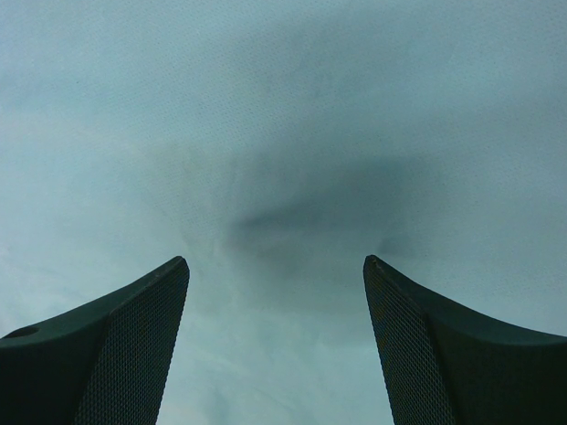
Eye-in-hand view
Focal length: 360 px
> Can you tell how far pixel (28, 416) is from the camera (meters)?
Its depth is about 0.063 meters.
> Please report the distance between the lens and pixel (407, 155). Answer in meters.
It's about 0.141 meters away.
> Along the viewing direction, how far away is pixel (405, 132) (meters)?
I'd say 0.138 meters.
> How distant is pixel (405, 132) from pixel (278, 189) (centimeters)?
I'd say 5.8 centimeters.
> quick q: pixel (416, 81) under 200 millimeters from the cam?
yes
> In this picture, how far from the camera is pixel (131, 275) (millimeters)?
It's roughly 202 millimeters from the lens.
